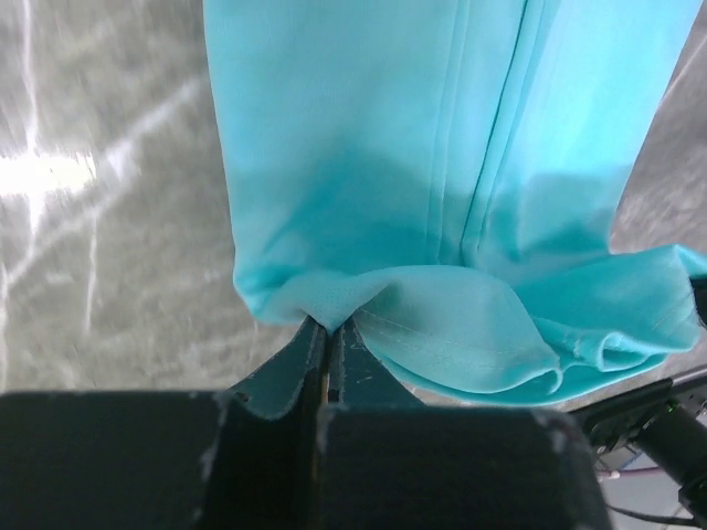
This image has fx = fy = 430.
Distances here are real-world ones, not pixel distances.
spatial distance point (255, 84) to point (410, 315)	0.10 metres.
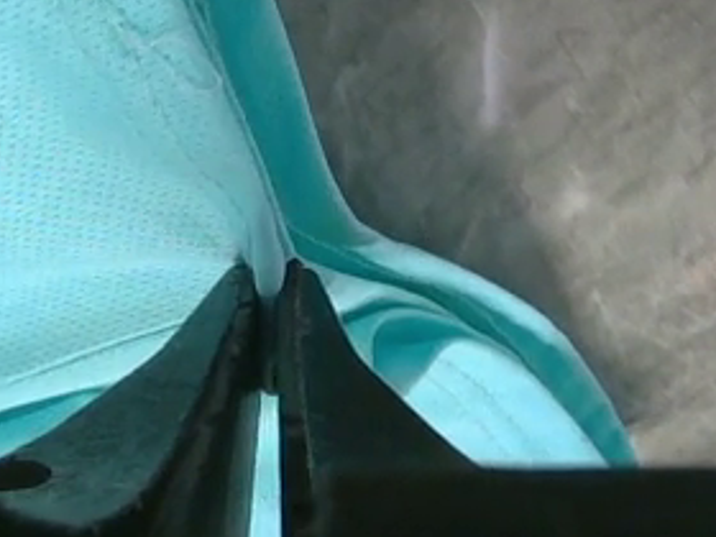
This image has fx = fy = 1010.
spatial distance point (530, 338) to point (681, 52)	0.06 metres.
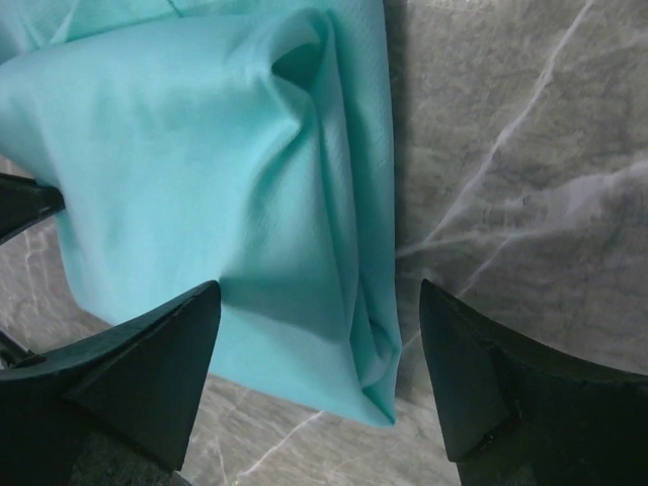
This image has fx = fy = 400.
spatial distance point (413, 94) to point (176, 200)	0.10 metres.
